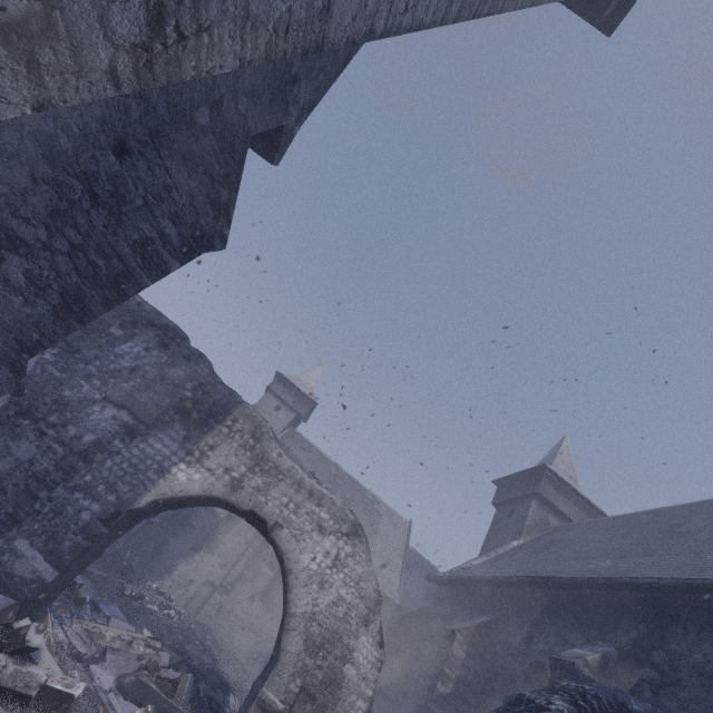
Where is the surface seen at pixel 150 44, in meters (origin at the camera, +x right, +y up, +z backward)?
(-0.72, 1.10, -1.25)

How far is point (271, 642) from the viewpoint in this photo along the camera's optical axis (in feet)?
62.7

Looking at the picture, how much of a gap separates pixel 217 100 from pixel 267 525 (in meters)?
5.89

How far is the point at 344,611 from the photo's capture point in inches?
196

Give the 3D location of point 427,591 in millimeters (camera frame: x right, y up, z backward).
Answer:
(4908, -16271, -24734)

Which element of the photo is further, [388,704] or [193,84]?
[388,704]

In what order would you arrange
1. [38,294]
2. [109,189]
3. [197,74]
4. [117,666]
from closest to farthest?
[197,74] → [38,294] → [109,189] → [117,666]

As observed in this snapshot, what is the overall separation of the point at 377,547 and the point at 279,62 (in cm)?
2623

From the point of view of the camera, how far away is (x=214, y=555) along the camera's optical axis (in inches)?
798

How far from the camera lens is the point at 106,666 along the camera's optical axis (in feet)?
20.4

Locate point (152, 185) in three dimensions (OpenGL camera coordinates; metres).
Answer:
(-2.40, 2.01, -4.19)

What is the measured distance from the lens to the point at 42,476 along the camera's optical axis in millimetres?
5039

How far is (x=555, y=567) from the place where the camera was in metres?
11.5

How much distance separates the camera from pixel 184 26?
1306 mm

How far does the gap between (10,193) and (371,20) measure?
137 inches

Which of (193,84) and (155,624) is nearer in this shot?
(193,84)

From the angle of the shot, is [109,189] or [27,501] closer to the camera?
[109,189]

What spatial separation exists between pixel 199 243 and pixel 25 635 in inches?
187

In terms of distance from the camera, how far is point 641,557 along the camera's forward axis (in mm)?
9609

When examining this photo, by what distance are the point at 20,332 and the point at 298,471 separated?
4.03 metres

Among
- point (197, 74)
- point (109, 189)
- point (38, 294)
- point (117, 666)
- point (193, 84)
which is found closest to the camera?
point (197, 74)

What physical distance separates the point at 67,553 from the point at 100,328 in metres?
3.66

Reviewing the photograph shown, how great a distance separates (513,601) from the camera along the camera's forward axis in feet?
37.0
